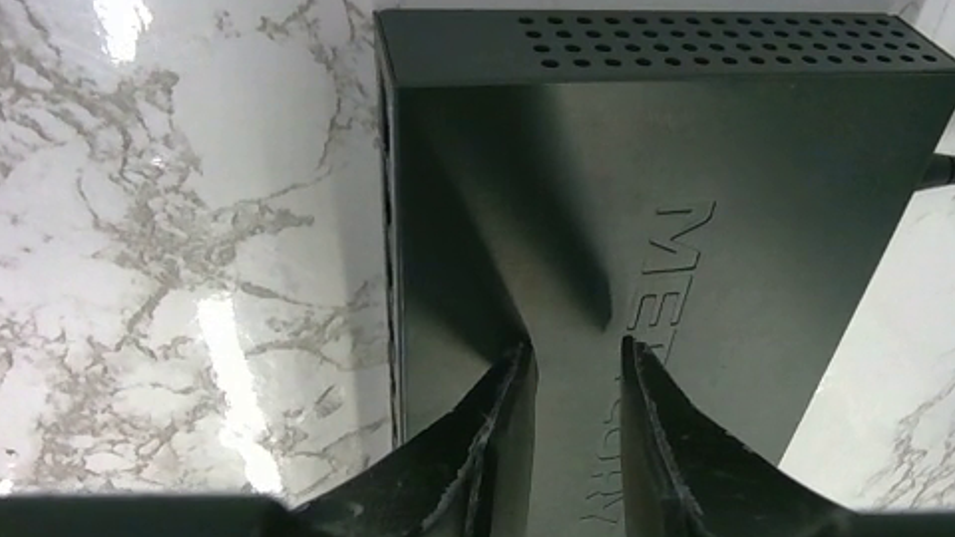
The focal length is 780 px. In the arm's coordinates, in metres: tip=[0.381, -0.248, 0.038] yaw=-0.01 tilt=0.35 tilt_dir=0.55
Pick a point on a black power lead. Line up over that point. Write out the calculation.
Black power lead: pixel (948, 172)
Where the gripper would land: (566, 349)
Error right in the image ≈ 0.088 m
Error up in the image ≈ 0.019 m
Image right, in the arm's axes = (cos(yaw), sin(yaw)) = (cos(-0.01), sin(-0.01)) = (1.000, -0.010)
Image up, in the arm's axes = (-sin(yaw), cos(yaw)) = (0.010, 1.000)
Move = error right × image right + error up × image up = 0.088 × (1.000, -0.010) + 0.019 × (0.010, 1.000) = (0.088, 0.018) m
Target = tip + move = (0.381, -0.248) + (0.088, 0.018) = (0.469, -0.230) m
Distance to move = √(0.088² + 0.018²) = 0.090 m
Lined up already (within 0.02 m)? 0.090 ≥ 0.02, so no
